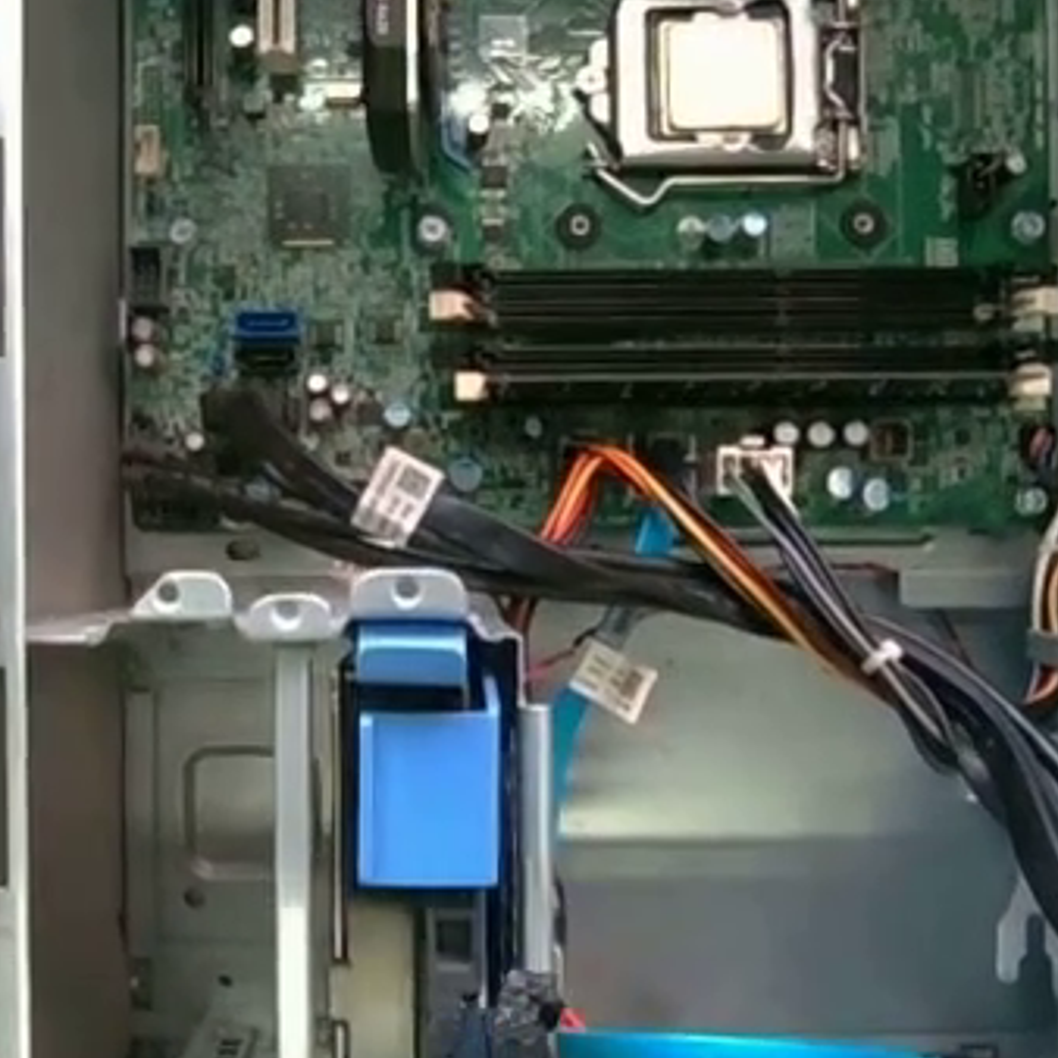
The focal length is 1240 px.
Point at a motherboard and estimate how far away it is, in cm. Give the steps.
Pixel: (558, 126)
Opposite edges: (133, 173), (1053, 173)
Apparent size = 1053 − 133 = 920 px
Physical size ≈ 24.4 cm
Depth = focal length × physical size ÷ apparent size = 1240 × 24.4 ÷ 920 = 32.9 cm
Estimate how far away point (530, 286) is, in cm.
32.0
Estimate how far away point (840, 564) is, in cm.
32.9
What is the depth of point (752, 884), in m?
0.34
